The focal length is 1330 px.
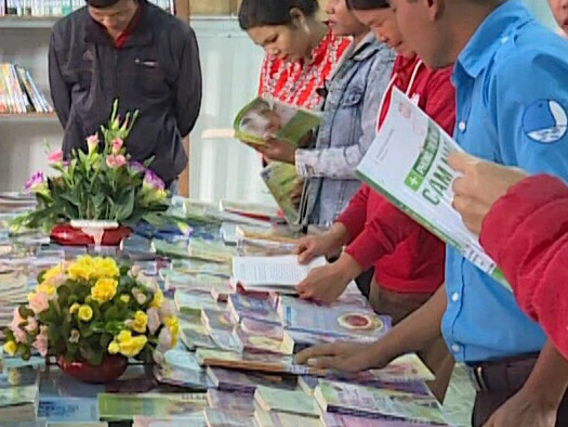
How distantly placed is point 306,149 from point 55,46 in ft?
5.02

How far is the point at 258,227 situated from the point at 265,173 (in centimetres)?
43

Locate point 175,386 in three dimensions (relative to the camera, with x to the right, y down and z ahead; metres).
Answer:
(-0.19, 0.31, 2.37)

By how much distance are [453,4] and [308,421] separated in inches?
28.4

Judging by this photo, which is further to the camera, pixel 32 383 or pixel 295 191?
pixel 295 191

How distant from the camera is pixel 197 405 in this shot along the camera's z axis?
7.39ft

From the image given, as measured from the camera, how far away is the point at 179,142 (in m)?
5.35

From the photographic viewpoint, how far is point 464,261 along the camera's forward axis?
7.08 feet

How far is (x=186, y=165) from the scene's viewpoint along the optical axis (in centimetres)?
568

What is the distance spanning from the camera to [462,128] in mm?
2217

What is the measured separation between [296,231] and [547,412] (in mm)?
2254

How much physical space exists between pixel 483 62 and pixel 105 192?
6.24 feet

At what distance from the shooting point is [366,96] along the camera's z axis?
12.4 ft

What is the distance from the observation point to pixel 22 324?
240 cm

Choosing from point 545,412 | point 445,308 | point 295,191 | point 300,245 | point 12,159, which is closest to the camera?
point 545,412

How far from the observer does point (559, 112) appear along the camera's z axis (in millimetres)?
1910

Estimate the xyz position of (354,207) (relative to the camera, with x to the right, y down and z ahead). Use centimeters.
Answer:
(18, -1, 337)

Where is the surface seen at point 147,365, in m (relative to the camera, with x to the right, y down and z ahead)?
(-0.25, 0.28, 2.46)

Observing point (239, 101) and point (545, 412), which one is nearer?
point (545, 412)

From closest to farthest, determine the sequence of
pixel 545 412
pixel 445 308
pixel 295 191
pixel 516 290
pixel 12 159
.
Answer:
pixel 516 290 < pixel 545 412 < pixel 445 308 < pixel 295 191 < pixel 12 159

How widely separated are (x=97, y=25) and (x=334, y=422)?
3.21m

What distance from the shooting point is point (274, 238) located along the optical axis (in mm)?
3959

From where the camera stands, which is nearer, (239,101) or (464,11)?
(464,11)
